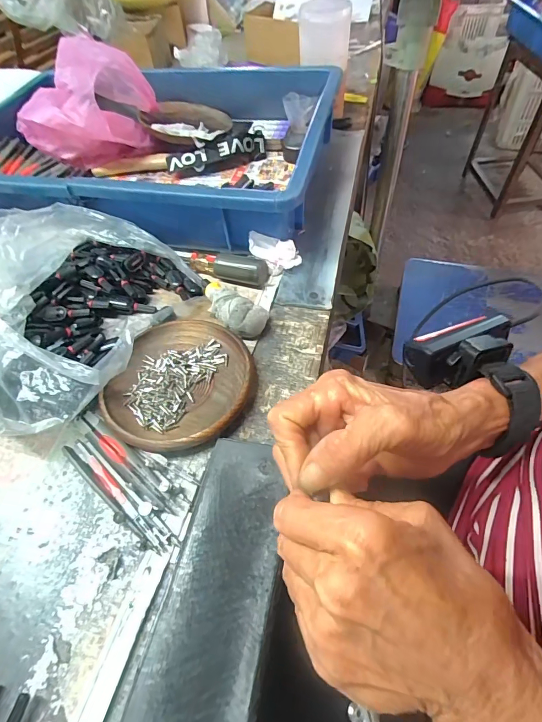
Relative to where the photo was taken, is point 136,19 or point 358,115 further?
point 136,19

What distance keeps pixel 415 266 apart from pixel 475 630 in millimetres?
1095

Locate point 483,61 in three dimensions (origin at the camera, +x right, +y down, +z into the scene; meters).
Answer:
(0.927, -1.307, 1.693)

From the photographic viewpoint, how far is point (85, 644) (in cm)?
21.4

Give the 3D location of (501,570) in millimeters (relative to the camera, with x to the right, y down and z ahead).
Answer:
(142, 129, 238)

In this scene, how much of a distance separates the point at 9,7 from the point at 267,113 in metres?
0.440

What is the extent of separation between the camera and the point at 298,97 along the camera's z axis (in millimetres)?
450

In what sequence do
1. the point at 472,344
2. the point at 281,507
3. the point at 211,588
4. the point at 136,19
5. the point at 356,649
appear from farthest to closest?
the point at 136,19
the point at 472,344
the point at 211,588
the point at 281,507
the point at 356,649

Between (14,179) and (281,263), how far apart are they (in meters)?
0.270

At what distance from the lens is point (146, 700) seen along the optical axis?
0.190m

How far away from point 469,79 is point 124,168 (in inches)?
76.53

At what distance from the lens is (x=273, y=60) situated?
69.8 cm

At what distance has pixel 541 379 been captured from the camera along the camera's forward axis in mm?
245

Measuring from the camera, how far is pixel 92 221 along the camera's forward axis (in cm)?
36.3

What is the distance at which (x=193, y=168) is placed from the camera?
476 millimetres

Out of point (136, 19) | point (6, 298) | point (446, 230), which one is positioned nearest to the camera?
point (6, 298)

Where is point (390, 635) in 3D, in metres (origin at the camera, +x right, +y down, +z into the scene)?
(0.044, 0.101, 0.142)

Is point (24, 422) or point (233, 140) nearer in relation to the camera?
point (24, 422)

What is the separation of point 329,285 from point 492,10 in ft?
7.408

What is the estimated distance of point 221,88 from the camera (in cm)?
51.3

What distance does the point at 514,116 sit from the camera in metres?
1.566

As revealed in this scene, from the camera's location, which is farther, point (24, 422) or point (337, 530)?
point (24, 422)

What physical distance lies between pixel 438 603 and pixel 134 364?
0.258 meters
